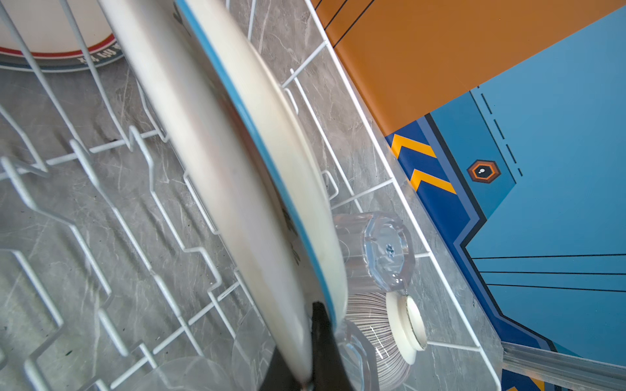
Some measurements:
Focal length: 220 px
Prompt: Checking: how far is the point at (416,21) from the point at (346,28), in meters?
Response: ~0.127 m

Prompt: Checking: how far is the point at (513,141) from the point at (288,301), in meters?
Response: ~0.453 m

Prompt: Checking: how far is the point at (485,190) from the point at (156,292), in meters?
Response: ~0.519 m

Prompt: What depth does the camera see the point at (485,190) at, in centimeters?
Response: ~40.8 cm

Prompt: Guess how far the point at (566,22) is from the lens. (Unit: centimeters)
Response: ~26.4 cm

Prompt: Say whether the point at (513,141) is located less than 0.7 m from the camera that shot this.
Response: yes

